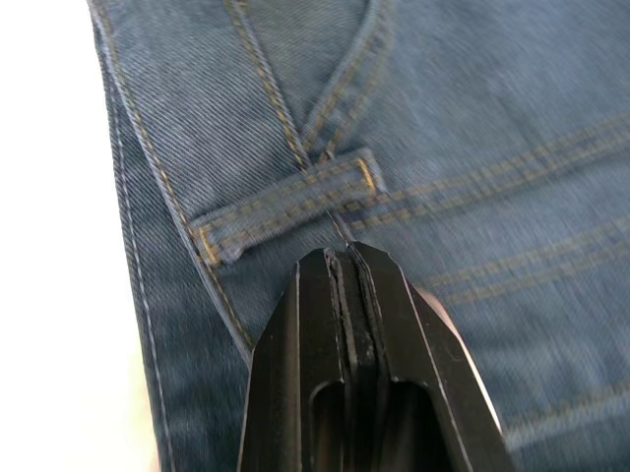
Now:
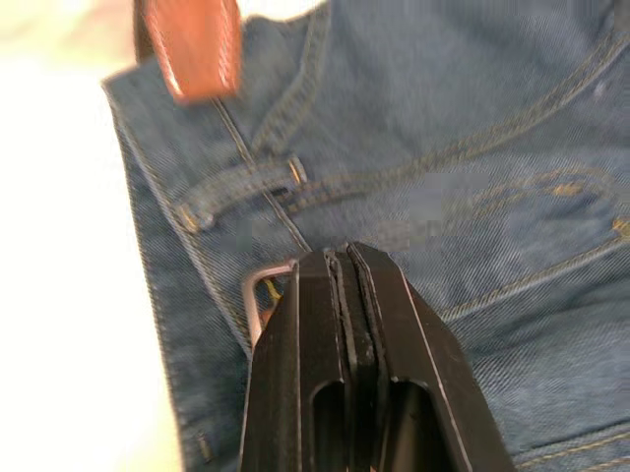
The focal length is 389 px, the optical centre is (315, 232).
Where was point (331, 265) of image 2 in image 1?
on the gripper
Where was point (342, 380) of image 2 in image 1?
on the gripper
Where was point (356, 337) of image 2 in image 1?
on the gripper
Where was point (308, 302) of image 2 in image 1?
on the gripper
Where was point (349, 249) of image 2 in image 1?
on the gripper
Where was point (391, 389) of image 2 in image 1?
on the gripper
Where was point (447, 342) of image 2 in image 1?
on the gripper
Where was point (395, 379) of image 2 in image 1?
on the gripper
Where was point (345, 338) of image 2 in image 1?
on the gripper
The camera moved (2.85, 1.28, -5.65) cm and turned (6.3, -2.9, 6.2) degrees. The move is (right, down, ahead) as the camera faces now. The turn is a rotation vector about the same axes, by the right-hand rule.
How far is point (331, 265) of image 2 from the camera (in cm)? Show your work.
In image 1: it moves with the camera, so can't triangulate
Depth ≈ 7.7 cm
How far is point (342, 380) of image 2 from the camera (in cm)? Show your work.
In image 1: it moves with the camera, so can't triangulate
Depth ≈ 5.5 cm
